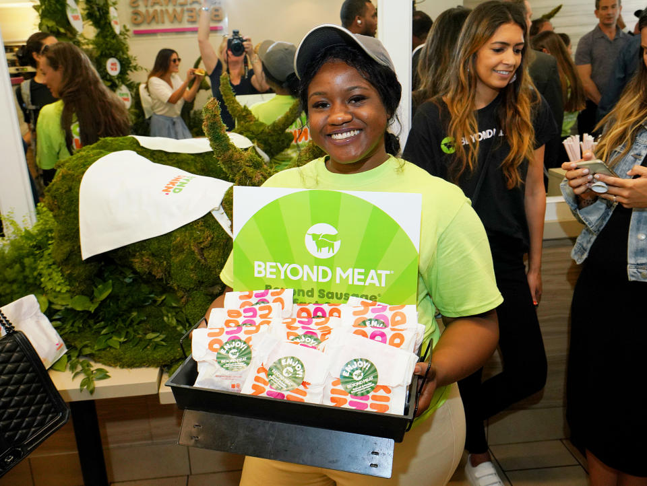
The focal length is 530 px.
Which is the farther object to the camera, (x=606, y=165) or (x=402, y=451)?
(x=606, y=165)

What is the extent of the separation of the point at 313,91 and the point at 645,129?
113 centimetres

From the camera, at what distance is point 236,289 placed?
100 cm

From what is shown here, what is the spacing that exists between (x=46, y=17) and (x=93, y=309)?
1.38m

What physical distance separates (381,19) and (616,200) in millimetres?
1189

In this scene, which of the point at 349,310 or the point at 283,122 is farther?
the point at 283,122

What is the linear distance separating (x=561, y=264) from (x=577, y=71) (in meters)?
0.95

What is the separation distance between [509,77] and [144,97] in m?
1.62

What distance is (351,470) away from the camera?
823 millimetres

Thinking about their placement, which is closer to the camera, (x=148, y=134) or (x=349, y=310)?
(x=349, y=310)

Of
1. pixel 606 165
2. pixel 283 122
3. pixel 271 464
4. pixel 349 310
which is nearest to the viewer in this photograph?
pixel 349 310

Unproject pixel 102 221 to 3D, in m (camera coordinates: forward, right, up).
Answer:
(1.73, -0.73, 0.07)

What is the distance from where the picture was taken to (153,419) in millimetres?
2303

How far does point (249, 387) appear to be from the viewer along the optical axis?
33.8 inches

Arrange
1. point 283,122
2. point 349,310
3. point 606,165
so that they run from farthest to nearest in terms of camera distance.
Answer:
point 283,122, point 606,165, point 349,310

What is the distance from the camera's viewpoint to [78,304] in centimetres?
184

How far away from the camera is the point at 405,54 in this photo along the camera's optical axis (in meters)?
2.21

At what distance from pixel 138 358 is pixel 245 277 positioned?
97 cm

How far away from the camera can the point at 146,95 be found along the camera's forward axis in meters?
2.45

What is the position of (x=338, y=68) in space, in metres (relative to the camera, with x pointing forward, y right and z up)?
(1.00, 0.03, 0.33)

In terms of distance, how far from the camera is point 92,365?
5.92 ft

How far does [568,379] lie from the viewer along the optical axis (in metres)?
1.95

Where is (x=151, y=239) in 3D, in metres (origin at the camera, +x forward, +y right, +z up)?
(1.74, -0.57, 0.01)
